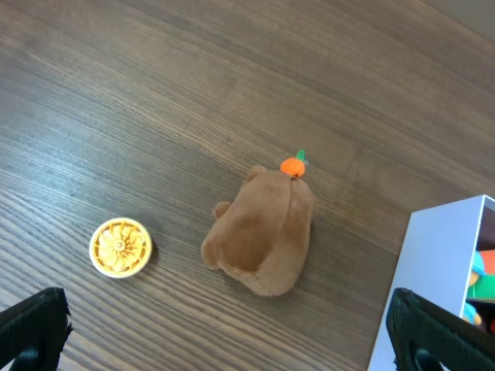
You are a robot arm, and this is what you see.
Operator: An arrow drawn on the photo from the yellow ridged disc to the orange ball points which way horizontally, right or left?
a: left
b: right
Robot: b: right
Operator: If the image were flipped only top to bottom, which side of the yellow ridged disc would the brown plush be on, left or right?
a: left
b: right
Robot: b: right
